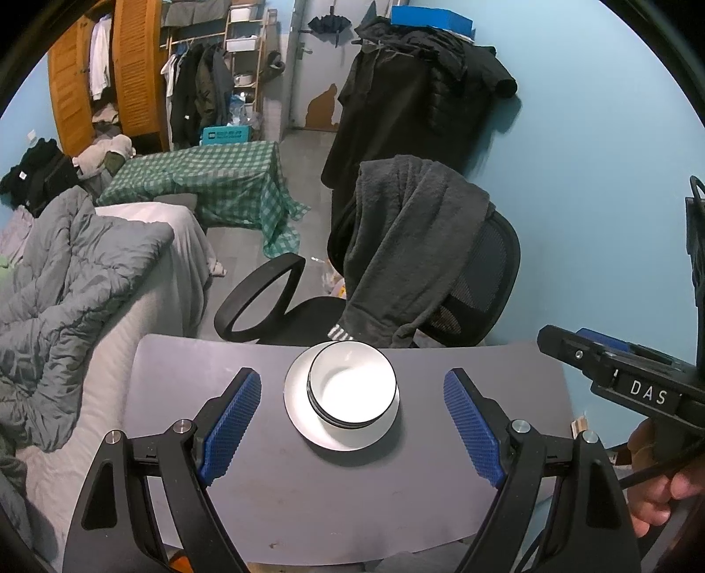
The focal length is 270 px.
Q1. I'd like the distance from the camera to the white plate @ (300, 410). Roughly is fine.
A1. About 0.35 meters.

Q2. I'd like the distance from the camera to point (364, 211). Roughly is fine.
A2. About 0.55 meters.

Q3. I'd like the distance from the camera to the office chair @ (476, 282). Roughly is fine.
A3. About 0.55 meters.

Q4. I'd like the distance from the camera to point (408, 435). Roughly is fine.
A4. About 0.40 meters.

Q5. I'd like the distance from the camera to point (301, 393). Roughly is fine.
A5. About 0.36 meters.

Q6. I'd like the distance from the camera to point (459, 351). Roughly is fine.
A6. About 0.50 meters.

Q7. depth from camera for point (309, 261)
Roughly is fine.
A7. About 1.43 meters.

